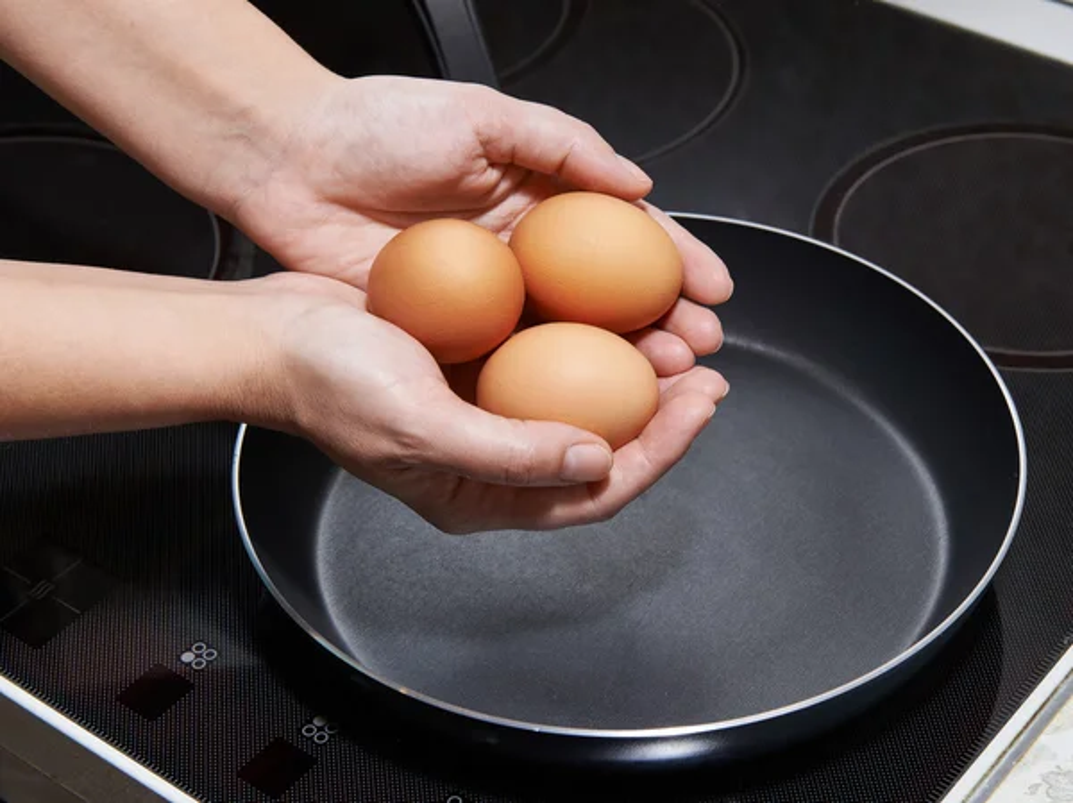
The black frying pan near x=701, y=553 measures 24.3 cm across.
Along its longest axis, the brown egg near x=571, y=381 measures 5.7 cm.
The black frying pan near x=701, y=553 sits 64.0 cm from the camera.
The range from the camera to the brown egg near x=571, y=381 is 60.6 cm.
